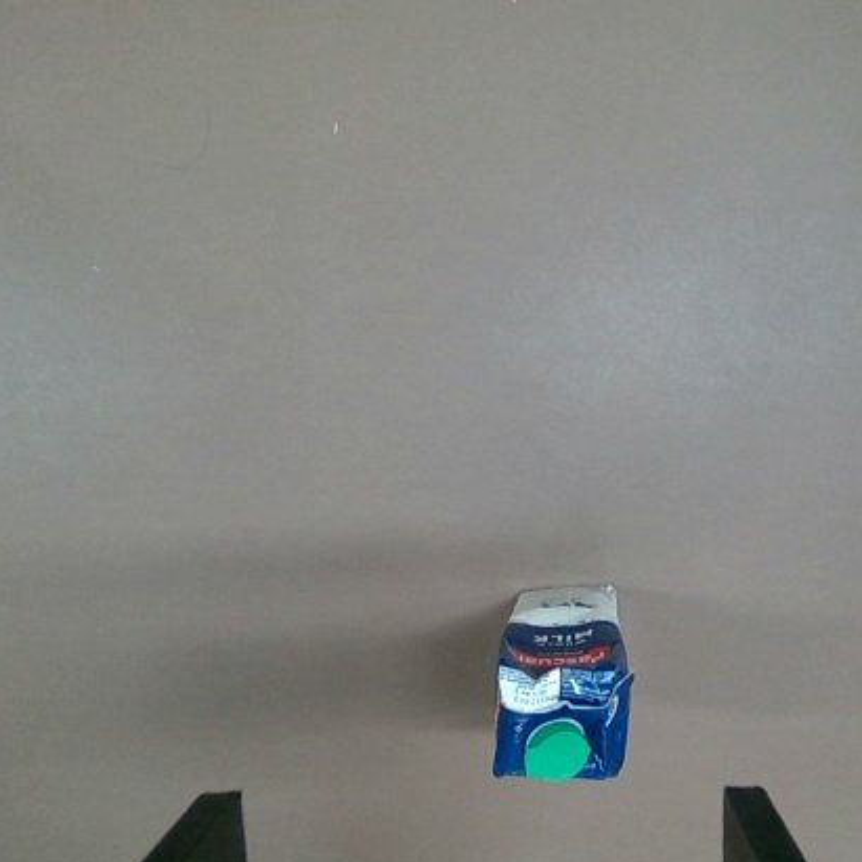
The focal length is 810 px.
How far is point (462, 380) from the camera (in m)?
0.598
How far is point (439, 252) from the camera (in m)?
0.588
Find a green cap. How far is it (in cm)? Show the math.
Location: (558, 745)
Opposite edges: (527, 750), (590, 750)
Apparent size = 590 − 527 = 63 px
Physical size ≈ 3.3 cm
Depth = focal length × physical size ÷ apparent size = 810 × 3.3 ÷ 63 = 42.4 cm
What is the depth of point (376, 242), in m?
0.588
